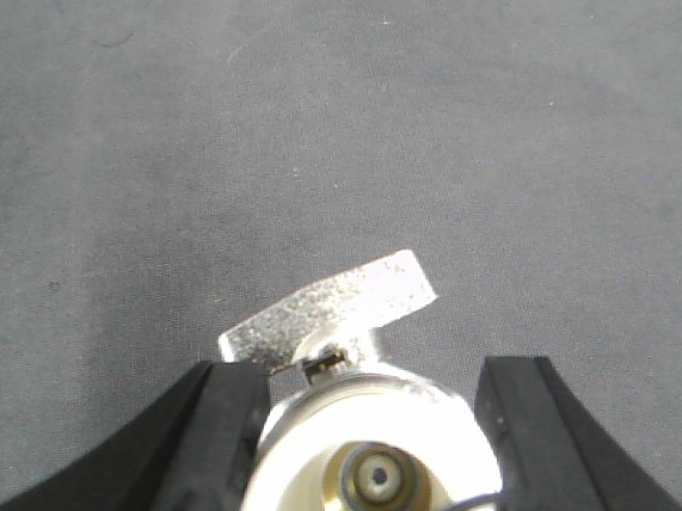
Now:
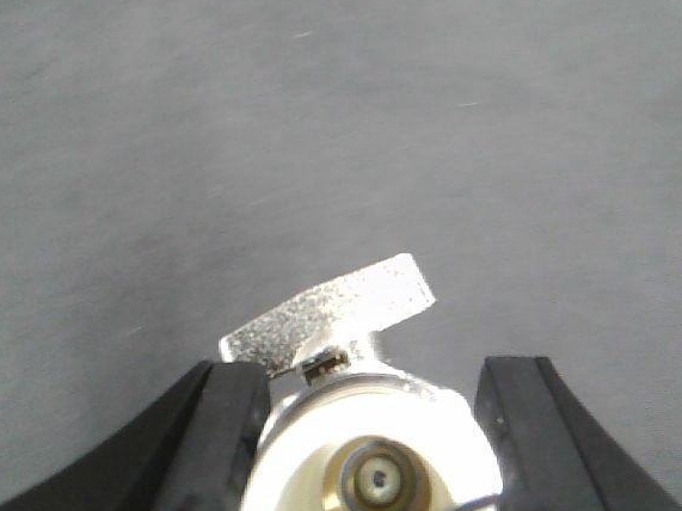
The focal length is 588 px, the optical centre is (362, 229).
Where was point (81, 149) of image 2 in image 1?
[161, 122]
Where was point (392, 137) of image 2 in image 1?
[470, 132]
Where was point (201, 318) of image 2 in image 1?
[273, 297]
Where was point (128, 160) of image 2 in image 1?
[206, 136]
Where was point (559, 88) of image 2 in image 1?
[643, 95]
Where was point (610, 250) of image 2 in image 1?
out of view
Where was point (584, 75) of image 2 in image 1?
[669, 83]
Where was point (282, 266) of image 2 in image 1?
[355, 253]
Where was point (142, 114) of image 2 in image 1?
[222, 91]
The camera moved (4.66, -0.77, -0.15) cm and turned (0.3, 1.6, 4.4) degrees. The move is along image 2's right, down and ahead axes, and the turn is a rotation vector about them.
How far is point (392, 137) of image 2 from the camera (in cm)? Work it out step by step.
Same point in image 1: (470, 132)
Lens distortion: small
With the camera's turn undone = (470, 132) rotated by (-0.3, -1.6, -4.4) degrees = (445, 128)
Parallax in x = 445 - 392 = 53 px
Pixels from centre = 445 - 362 = 83 px
Depth = (focal length · move right - pixels from centre · move ahead) / parallax = (588 · 4.66 - 83 · (-0.15)) / 53 = (2740.08 - (-12.45)) / 53 = 2752.53 / 53 = 51.9 cm
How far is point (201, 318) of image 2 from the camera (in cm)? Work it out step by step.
Same point in image 1: (273, 297)
Lens distortion: small
With the camera's turn undone = (273, 297) rotated by (-0.3, -1.6, -4.4) degrees = (262, 308)
Parallax in x = 262 - 201 = 61 px
Pixels from centre = 262 - 362 = -100 px
Depth = (focal length · move right - pixels from centre · move ahead) / parallax = (588 · 4.66 - (-100) · (-0.15)) / 61 = (2740.08 - 15) / 61 = 2725.08 / 61 = 44.7 cm
